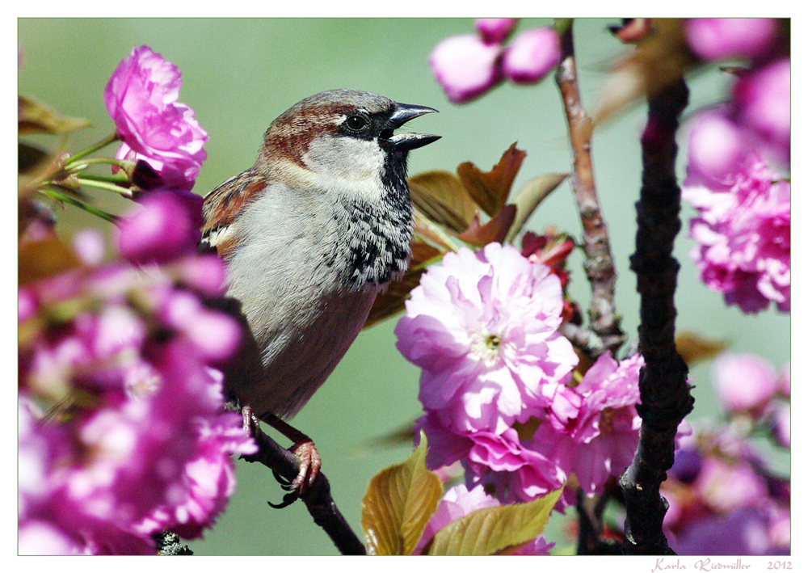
Query: Which is the far one, the bird or the tree branch near (655, 327)?
Result: the bird
Query: How far back from the lens is the pink blossom cluster near (127, 393)? Answer in inches. No need to be exact.
Result: 8 inches
Query: whats closer to the camera the surface at (156, 440) or the surface at (270, 212)
Result: the surface at (156, 440)
Query: What's the 3D distance the surface at (279, 359) to the tree branch near (655, 327)? Answer in inches. No need to be exact.
Result: 4 inches
Query: Tell me the distance from the viewpoint to the surface at (646, 72). Answer in inches. No need to be exact.
Result: 6 inches
Query: How far does the camera sit from the surface at (279, 359)? Answer in inches. No need to be exact.
Result: 10 inches
Query: need distance the bird near (313, 244) to the pink blossom cluster near (127, 393)
Answer in inches. No need to be exact.
Result: 3 inches
